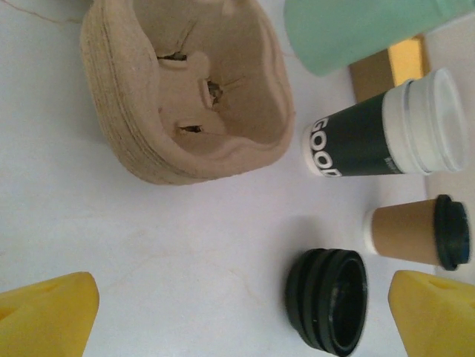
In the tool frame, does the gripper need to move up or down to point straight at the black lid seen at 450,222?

In the gripper's frame, the vertical direction toward the black lid seen at 450,222 is down.

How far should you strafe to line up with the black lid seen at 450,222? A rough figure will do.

For the black lid seen at 450,222: 23 cm to the right.

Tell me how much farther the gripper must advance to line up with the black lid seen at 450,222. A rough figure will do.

Close to 20 cm.

